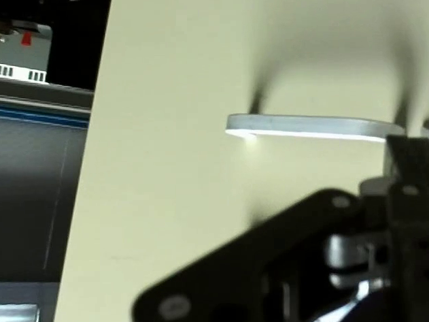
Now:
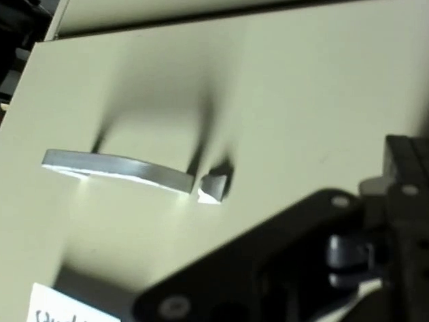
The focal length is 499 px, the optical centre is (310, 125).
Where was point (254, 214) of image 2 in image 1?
out of view
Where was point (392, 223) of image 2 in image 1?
on the gripper
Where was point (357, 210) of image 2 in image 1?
on the gripper
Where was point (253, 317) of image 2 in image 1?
on the gripper
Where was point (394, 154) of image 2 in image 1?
on the gripper
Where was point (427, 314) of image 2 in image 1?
on the gripper
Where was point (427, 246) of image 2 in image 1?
on the gripper
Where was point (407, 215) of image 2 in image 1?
on the gripper
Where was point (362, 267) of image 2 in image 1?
on the gripper
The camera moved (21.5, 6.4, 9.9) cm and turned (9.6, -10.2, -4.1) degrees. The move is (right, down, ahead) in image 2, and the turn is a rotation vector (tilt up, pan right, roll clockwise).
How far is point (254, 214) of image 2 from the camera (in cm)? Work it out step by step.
In image 1: out of view, so can't triangulate
Estimated depth: about 22.0 cm
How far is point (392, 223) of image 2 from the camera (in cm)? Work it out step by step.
In image 1: it moves with the camera, so can't triangulate
Estimated depth: about 10.7 cm
